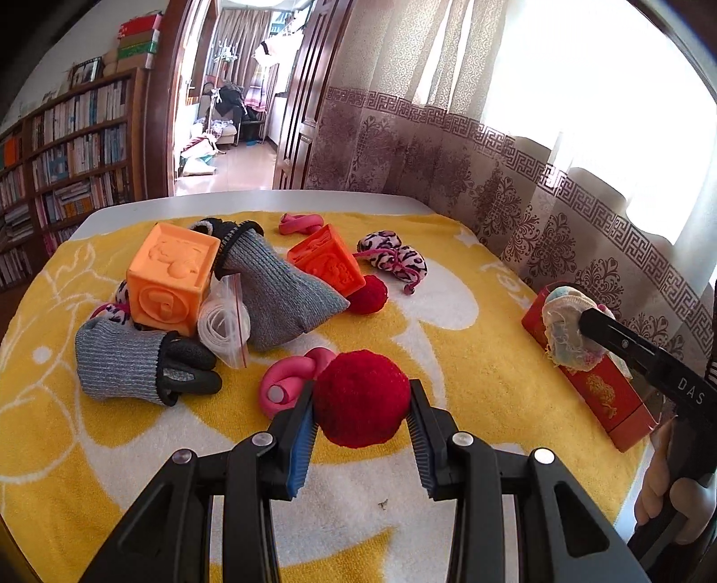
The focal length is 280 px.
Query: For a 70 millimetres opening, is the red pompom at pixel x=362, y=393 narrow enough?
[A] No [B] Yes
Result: B
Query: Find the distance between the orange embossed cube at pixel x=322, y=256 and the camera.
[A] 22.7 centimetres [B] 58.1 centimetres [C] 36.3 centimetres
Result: A
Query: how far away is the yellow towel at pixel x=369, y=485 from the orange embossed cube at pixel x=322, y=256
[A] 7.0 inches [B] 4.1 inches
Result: A
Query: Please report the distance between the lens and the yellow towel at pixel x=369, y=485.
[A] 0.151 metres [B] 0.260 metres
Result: A
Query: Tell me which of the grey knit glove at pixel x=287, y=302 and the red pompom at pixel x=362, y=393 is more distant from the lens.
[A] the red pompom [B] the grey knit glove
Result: B
